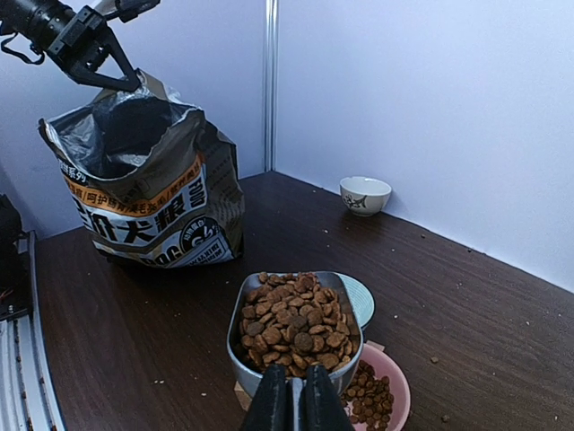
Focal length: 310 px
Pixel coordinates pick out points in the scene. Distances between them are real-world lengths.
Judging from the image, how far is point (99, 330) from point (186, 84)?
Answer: 62.0 cm.
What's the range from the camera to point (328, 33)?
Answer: 69.9 cm.
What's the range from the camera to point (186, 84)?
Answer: 70.9 cm.
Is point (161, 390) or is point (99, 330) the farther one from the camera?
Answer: Point (99, 330).
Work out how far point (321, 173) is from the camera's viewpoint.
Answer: 84.9 cm.
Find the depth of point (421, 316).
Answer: 38.5 cm.
